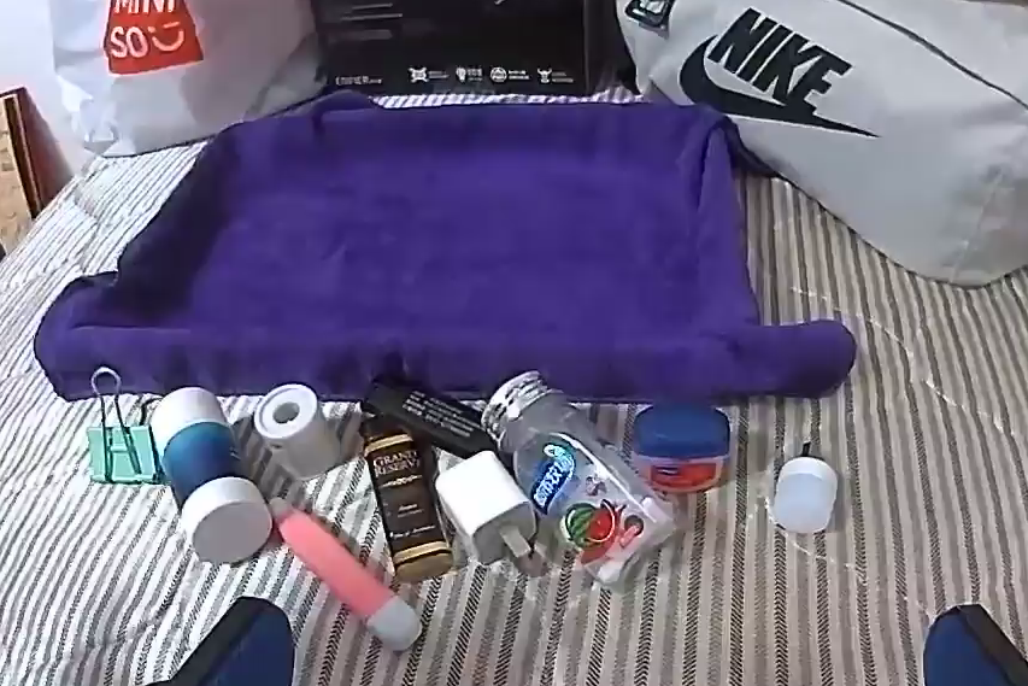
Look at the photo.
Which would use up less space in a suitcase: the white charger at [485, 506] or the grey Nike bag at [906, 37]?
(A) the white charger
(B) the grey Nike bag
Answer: A
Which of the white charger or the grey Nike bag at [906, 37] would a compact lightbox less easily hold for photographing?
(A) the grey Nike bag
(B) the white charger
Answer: A
